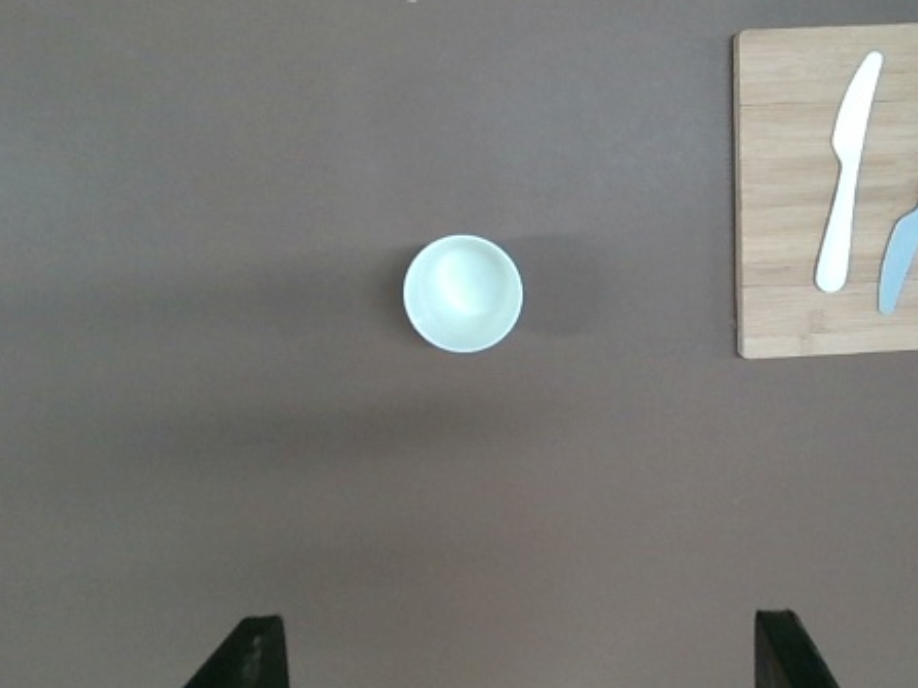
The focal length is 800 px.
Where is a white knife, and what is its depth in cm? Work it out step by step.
Position in the image: (851, 117)
Edge pixels: (826, 291), (864, 59)
Apparent size = √((864 - 826)² + (291 - 59)²) = 235 px
Actual size ≈ 16.8 cm
Depth = focal length · actual size / apparent size = 800 · 16.8 / 235 = 57.2 cm
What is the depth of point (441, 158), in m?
0.574
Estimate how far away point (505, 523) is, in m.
0.624
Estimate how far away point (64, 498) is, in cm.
60.2
